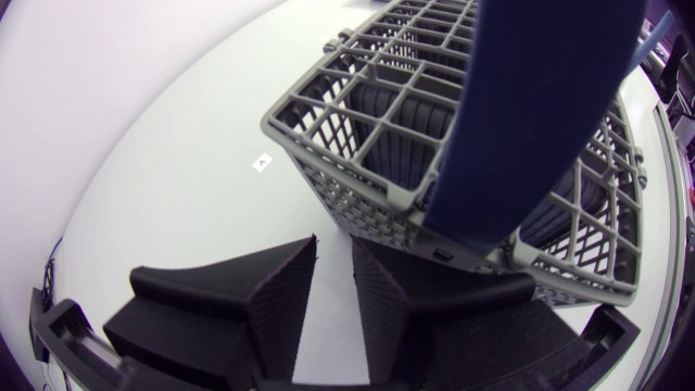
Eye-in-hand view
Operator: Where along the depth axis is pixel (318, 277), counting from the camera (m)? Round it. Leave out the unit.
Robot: 0.17
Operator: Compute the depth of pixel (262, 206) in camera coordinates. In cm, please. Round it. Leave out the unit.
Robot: 21
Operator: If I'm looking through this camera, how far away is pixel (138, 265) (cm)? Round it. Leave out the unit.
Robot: 20
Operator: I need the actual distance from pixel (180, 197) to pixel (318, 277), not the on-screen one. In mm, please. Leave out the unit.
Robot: 183
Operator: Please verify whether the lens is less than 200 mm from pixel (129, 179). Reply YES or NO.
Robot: NO
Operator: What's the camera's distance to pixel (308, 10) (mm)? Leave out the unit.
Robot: 424
